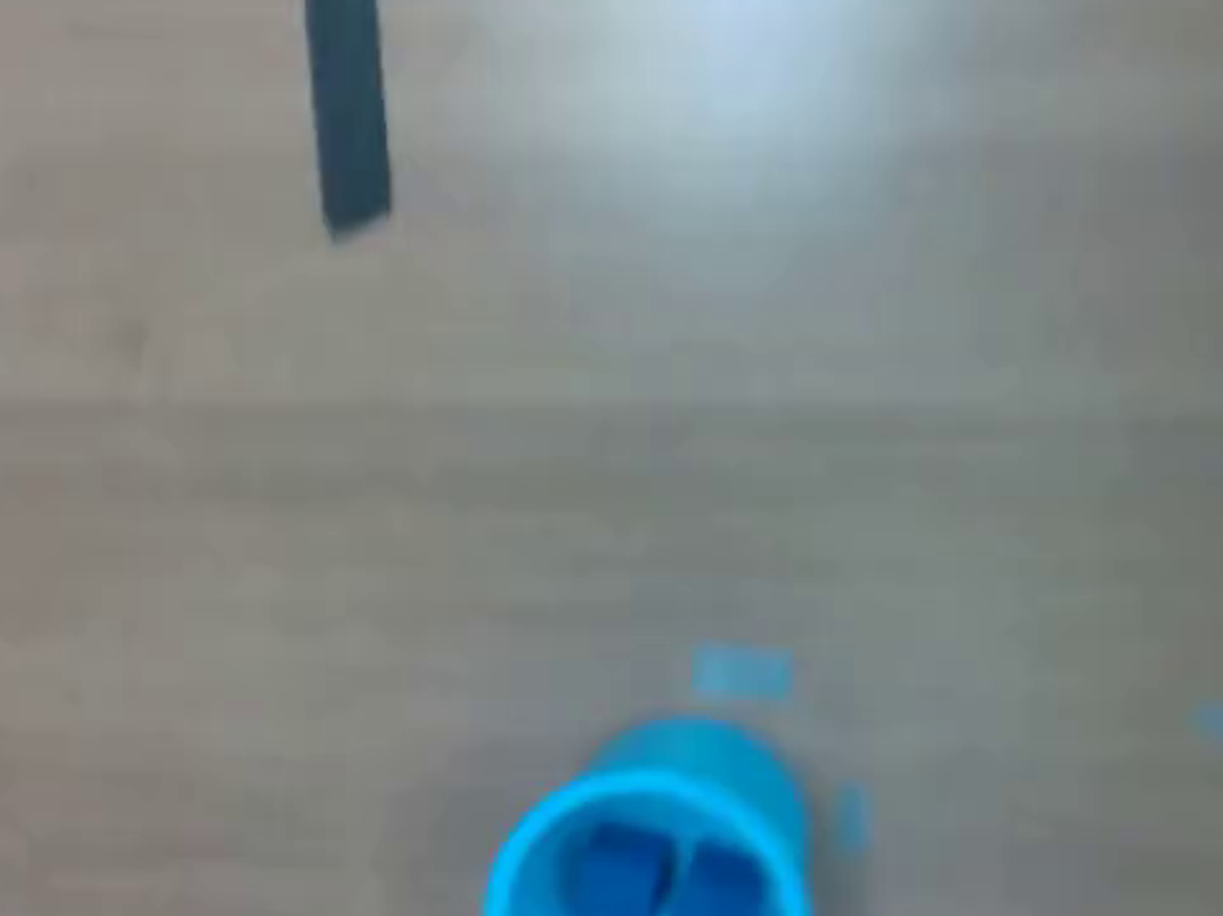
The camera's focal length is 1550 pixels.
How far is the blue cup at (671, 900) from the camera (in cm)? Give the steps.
True span ≈ 9.9 cm
Edges: (486, 900), (809, 900)
Span in the image = 809 - 486 = 323 px
Distance from the camera = focal length · true span / span in the image = 1550 · 9.9 / 323 = 47.5 cm
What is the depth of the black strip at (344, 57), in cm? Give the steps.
True span ≈ 2.2 cm
Edges: (312, 60), (380, 54)
Span in the image = √((380 - 312)² + (60 - 54)²) = 68 px
Distance from the camera = focal length · true span / span in the image = 1550 · 2.2 / 68 = 50.1 cm
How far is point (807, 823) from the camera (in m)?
0.533
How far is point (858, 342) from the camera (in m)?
0.492
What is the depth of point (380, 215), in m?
0.499
